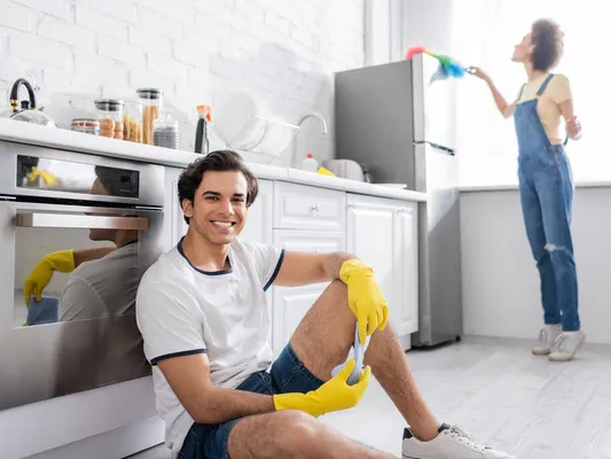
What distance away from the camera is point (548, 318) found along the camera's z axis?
3448mm

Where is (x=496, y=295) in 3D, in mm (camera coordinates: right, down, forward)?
(1209, 416, 3980)

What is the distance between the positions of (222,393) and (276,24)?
252cm

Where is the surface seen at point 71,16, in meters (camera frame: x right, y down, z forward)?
(-0.81, -0.74, 2.21)

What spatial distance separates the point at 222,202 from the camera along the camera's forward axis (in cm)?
151

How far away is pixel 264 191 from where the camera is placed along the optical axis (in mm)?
2247

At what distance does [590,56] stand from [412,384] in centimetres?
308

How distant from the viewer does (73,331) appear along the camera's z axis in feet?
5.06

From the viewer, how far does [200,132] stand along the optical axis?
7.85 ft

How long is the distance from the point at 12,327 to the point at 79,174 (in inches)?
15.4

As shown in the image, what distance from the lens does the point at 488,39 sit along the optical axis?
13.8 ft

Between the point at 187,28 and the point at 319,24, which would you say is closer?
the point at 187,28

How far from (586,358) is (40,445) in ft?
8.91

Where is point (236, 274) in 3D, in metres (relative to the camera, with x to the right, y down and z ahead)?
(-0.17, 0.11, 1.56)

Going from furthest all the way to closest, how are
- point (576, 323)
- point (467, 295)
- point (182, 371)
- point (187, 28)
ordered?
point (467, 295) → point (576, 323) → point (187, 28) → point (182, 371)

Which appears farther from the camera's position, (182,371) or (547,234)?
(547,234)

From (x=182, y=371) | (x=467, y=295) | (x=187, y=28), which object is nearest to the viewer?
(x=182, y=371)

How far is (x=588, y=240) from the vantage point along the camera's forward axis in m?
3.69

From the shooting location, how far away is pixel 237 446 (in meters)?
1.23

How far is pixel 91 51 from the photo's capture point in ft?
7.50

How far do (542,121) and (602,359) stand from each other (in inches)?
50.1

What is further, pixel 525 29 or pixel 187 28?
pixel 525 29

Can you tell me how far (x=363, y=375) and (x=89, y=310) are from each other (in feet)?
2.31
